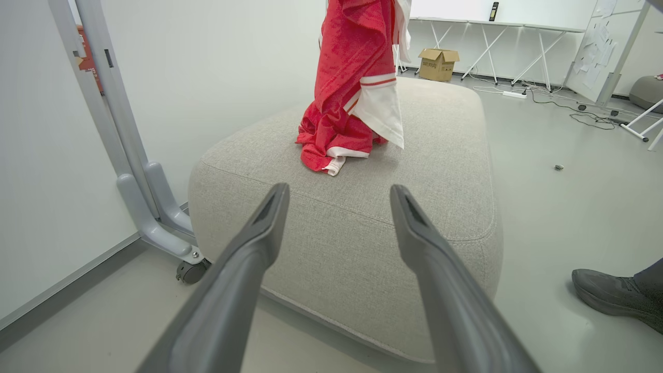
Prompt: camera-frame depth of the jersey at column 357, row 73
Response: 34.7 cm

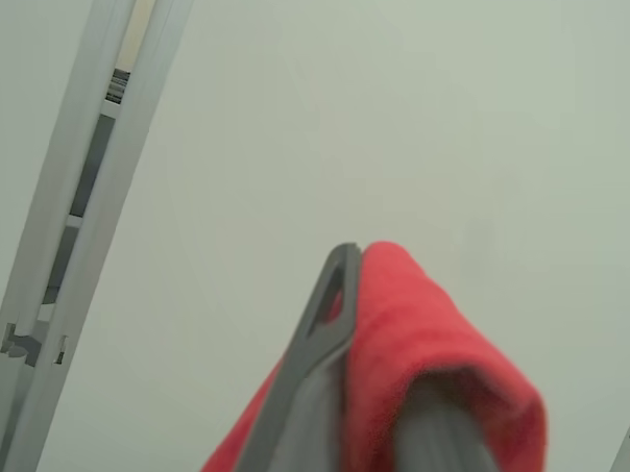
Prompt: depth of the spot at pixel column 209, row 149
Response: 60.1 cm

